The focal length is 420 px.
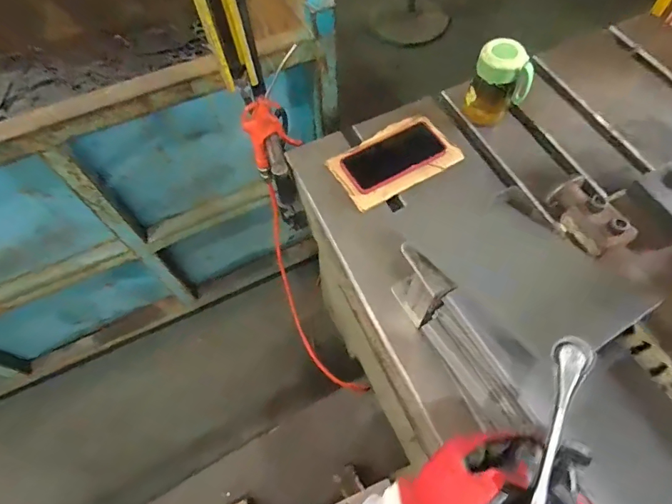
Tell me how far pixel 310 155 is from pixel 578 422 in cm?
52.3

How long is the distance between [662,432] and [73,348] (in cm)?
159.9

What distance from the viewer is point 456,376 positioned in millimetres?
506

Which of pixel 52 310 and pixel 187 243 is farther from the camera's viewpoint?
pixel 187 243

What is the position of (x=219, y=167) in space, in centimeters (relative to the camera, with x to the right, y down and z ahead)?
(-30.4, -22.0, 110.7)

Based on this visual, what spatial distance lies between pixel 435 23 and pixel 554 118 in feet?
6.53

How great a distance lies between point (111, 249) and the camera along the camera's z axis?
1123mm

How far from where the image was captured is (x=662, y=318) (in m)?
0.46

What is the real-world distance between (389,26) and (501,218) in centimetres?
233.2

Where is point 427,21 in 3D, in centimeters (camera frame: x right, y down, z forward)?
(52.1, -130.8, 241.5)

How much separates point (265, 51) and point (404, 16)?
1.94 meters

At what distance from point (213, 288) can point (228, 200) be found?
510 mm

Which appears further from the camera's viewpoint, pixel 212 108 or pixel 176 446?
pixel 176 446

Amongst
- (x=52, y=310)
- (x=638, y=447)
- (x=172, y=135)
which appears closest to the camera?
(x=638, y=447)

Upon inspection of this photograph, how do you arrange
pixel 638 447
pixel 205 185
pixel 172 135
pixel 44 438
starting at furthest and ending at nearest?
1. pixel 44 438
2. pixel 205 185
3. pixel 172 135
4. pixel 638 447

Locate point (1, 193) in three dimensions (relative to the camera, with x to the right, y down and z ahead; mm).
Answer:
(-678, -119, 859)

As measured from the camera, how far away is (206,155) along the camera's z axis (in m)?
1.06

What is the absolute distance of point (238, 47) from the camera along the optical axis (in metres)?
0.60

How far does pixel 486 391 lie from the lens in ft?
1.56

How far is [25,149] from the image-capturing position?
78.1 centimetres

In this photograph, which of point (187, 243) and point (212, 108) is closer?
point (212, 108)

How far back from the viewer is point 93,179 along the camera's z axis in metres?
0.93

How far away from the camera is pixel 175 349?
1.61 meters
